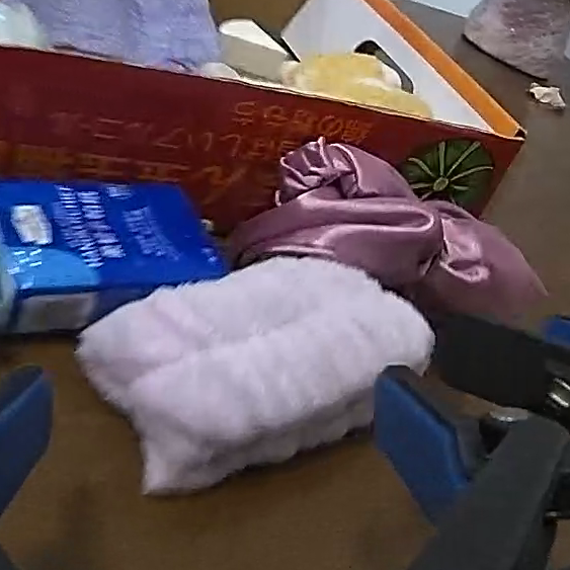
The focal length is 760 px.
Assuming the lilac fluffy towel at pixel (256, 367) stays put, should the pink satin scrunchie be carried down or up in the picture to reach it? Answer: down
Which way, left or right, should the pink satin scrunchie be dragged across the image to reach the lilac fluffy towel at pixel (256, 367)? Answer: left
Can you tell me if the lilac fluffy towel at pixel (256, 367) is narrow enough for a gripper that opens to 3.4 inches? Answer: yes
